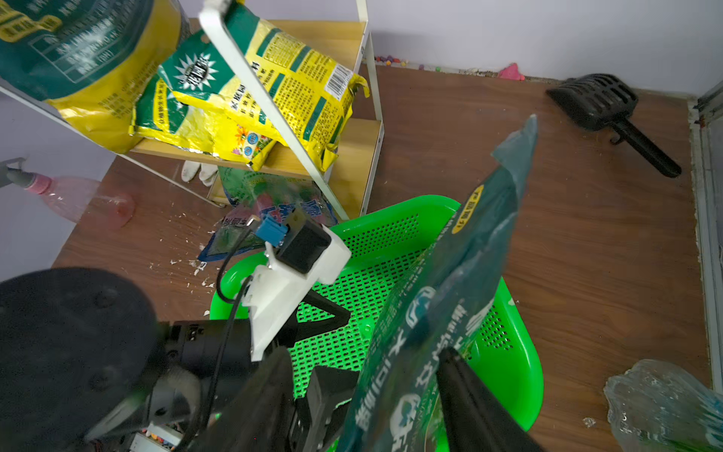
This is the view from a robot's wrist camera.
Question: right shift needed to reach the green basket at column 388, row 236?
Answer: yes

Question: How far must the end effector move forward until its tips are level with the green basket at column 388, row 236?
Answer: Roughly 25.4 centimetres ahead of the tips.

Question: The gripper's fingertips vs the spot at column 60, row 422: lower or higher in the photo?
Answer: In the photo, the gripper's fingertips appear higher than the spot at column 60, row 422.

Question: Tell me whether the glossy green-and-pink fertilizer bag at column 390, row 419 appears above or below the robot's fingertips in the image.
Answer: In the image, the glossy green-and-pink fertilizer bag at column 390, row 419 is below the robot's fingertips.

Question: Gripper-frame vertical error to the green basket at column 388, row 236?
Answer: It's 9.4 centimetres down.

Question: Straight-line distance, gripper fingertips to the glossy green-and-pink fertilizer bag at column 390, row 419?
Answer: Approximately 1.8 centimetres.

